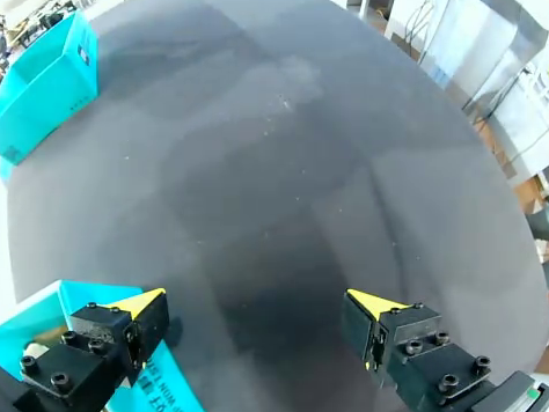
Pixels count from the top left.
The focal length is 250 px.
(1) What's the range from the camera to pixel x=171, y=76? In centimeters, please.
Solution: 39 centimeters
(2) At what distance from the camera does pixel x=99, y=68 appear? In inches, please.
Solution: 16 inches
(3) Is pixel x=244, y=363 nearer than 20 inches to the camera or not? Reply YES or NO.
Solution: YES
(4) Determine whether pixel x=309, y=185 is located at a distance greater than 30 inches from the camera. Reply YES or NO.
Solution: NO
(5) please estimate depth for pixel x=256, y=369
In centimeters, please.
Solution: 24 centimeters
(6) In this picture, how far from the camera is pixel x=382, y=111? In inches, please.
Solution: 14 inches
